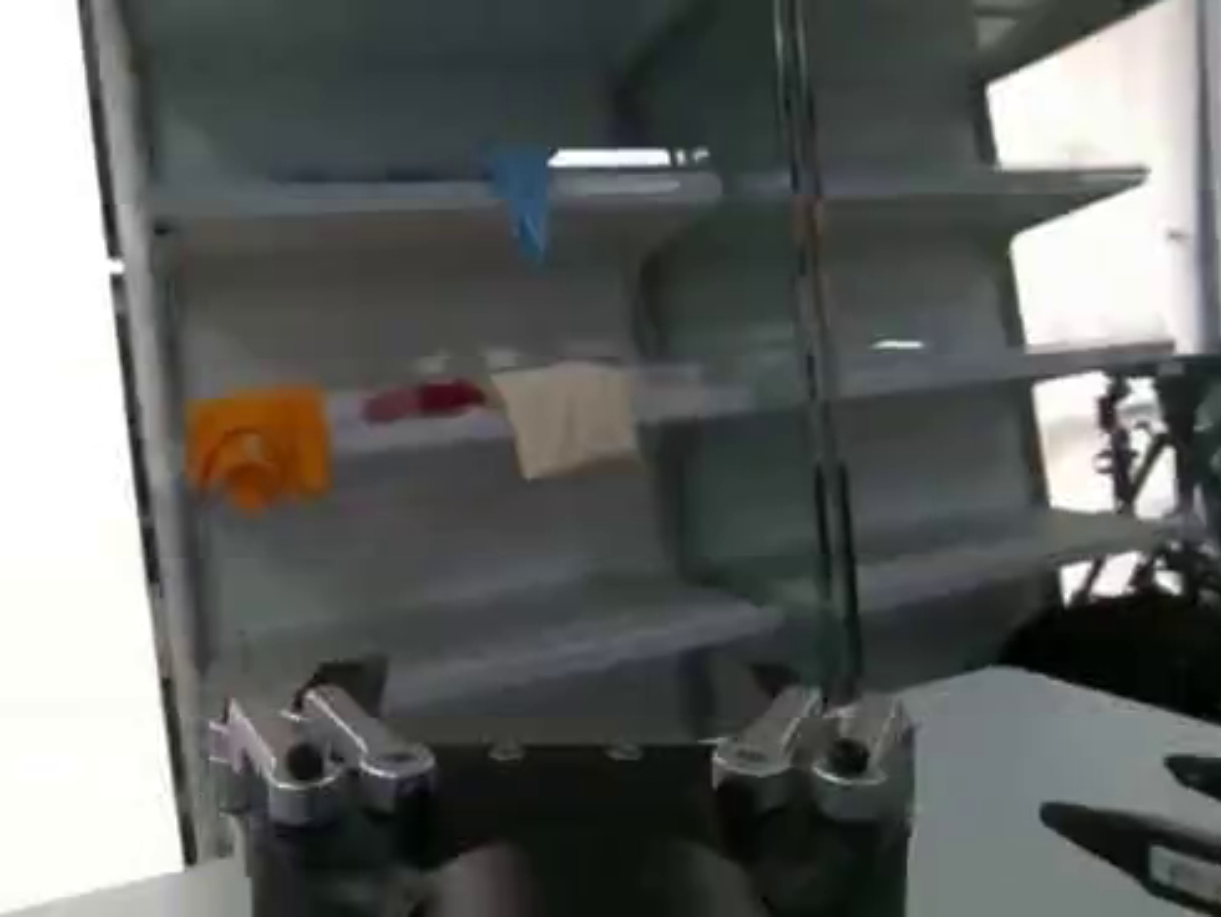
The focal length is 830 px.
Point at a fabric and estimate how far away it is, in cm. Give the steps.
Pixel: (566, 399)
Endpoints: (558, 364), (578, 467)
Size in the image = sqrt((578 - 558)^2 + (467 - 364)^2) = 105 px
True size ≈ 15.5 cm
Distance from the camera = focal length * true size / size in the image = 830 * 15.5 / 105 = 122.5 cm
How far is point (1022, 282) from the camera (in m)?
1.970
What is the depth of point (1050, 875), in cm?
46.8
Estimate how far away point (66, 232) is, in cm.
155.4
